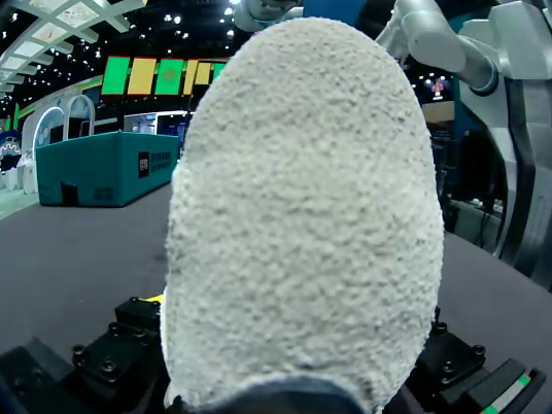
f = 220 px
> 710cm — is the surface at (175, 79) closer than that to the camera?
yes
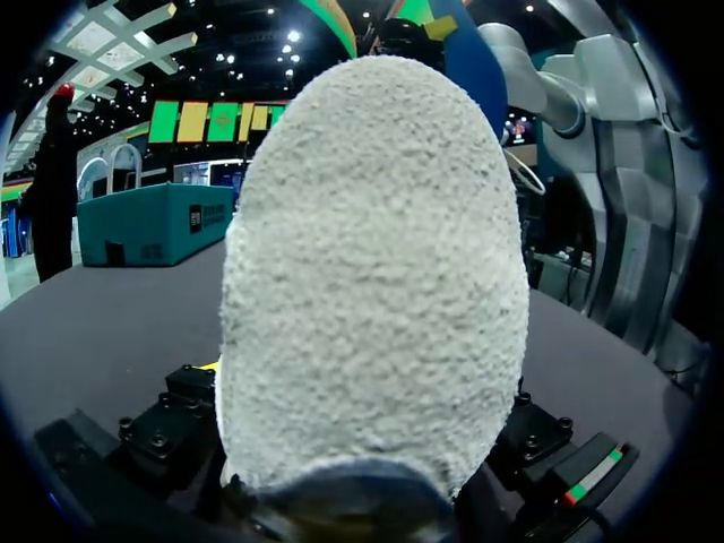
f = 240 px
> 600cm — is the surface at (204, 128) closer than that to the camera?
yes
